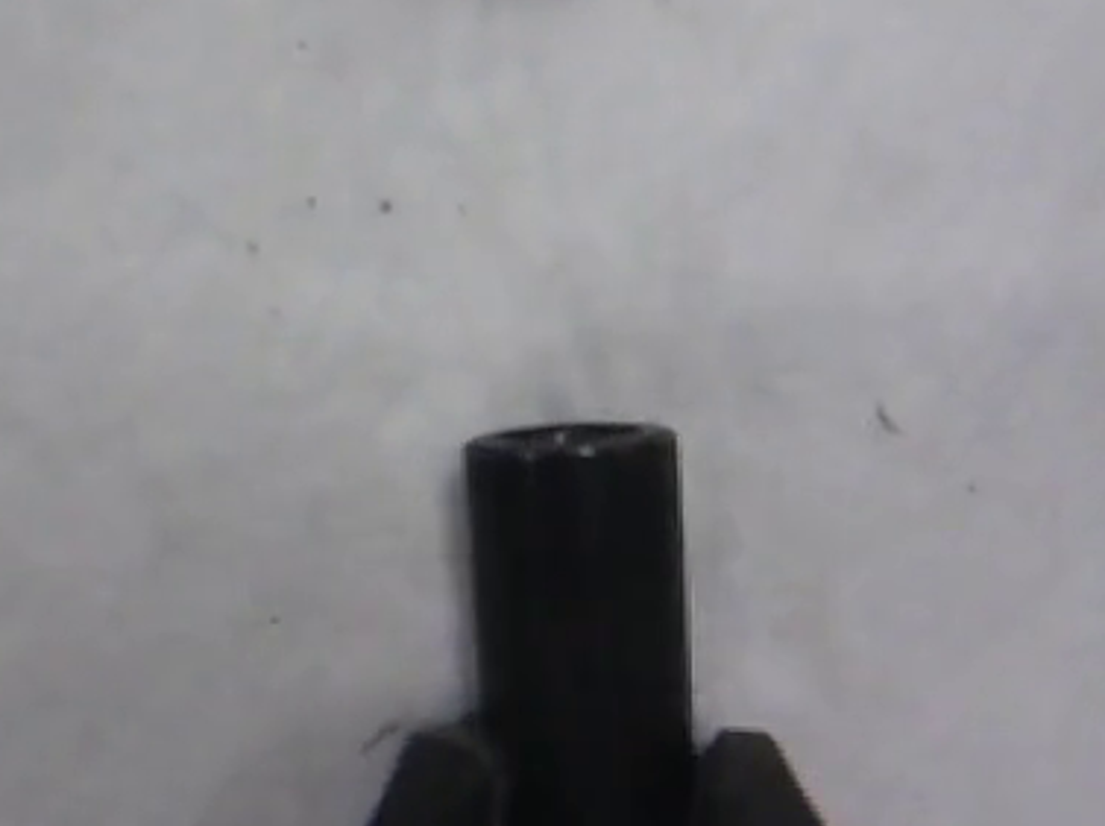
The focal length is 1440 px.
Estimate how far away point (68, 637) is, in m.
0.12
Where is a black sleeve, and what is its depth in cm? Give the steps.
Pixel: (573, 619)
Edge pixels: (475, 652), (686, 642)
Size in the image = sqrt((686 - 475)**2 + (652 - 642)**2) = 211 px
Real size ~ 1.7 cm
Distance from the camera = focal length * real size / size in the image = 1440 * 1.7 / 211 = 11.6 cm
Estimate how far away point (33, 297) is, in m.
0.11
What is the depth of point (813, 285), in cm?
12.6
